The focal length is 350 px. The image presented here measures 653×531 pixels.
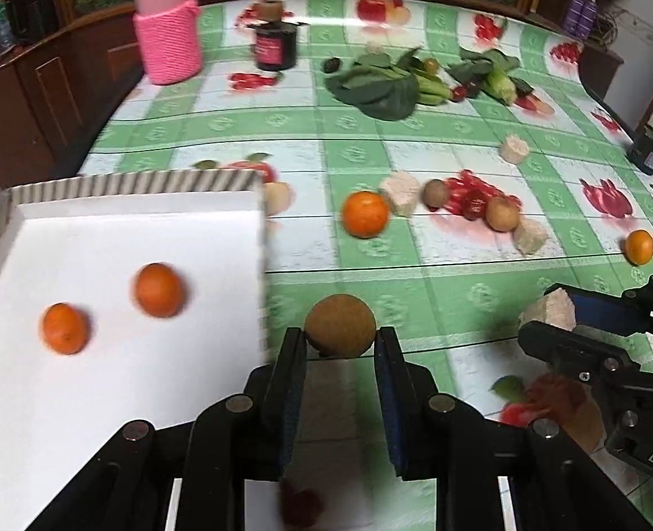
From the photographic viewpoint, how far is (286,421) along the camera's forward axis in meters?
0.08

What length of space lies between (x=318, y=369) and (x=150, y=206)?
0.541 ft

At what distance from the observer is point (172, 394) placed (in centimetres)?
16.8

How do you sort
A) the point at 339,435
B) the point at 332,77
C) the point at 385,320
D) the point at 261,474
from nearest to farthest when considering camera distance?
the point at 261,474, the point at 339,435, the point at 385,320, the point at 332,77

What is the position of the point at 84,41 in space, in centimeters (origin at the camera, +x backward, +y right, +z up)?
(-84.7, -91.0, 80.6)

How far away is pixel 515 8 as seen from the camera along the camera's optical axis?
100.6cm

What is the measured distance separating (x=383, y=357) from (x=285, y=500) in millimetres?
105

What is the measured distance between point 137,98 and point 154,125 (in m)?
0.09

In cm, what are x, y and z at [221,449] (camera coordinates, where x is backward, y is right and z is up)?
(-6.5, -2.3, -4.0)

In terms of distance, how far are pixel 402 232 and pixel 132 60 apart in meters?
1.30

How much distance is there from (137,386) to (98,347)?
38mm

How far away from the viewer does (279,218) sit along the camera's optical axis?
25.0 cm

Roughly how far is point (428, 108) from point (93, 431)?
0.42 metres

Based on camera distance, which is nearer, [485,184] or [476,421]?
[476,421]

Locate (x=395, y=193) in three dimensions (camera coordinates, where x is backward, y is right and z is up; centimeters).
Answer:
(-24.9, 5.0, 5.3)

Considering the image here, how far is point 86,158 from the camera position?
0.28 meters

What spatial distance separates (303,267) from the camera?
22.7 cm

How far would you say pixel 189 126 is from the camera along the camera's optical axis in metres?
0.31

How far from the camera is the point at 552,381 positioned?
0.596ft

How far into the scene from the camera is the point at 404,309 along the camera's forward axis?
212 millimetres

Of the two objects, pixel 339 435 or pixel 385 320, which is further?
pixel 385 320

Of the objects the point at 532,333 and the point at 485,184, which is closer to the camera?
the point at 532,333

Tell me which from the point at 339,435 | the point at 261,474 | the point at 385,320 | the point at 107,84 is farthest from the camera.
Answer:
the point at 107,84
